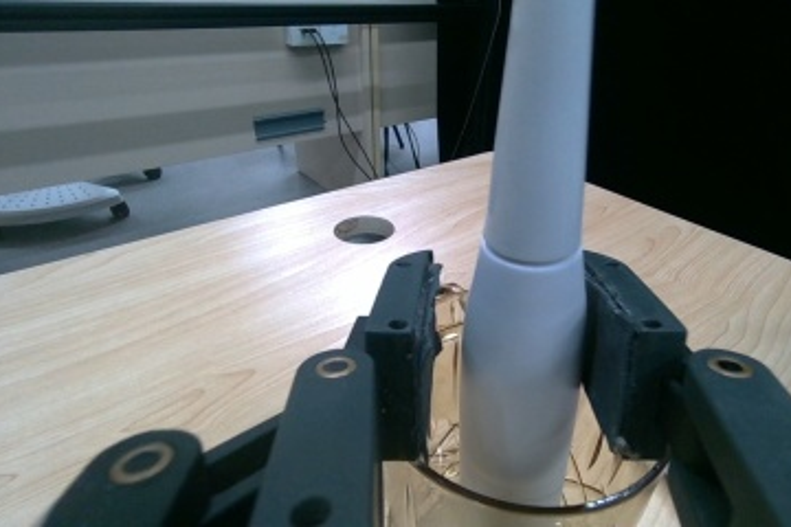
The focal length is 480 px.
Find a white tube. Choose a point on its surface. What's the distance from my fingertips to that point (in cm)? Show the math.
Where the fingertips would meet: pixel (493, 295), depth ≈ 11.4 cm
White tube: pixel (526, 312), depth ≈ 8.5 cm
Forward = object depth − fingertip depth = 8.5 − 11.4 = -2.9 cm
Right of the fingertips ≈ 0.4 cm
Down from the fingertips ≈ 0.1 cm
Straight-line distance = √(forward² + right² + down²) = √((-2.9)² + 0.4² + 0.1²) = 2.9 cm
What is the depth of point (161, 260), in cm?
34.2
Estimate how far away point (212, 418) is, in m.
0.23
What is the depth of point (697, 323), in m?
0.31
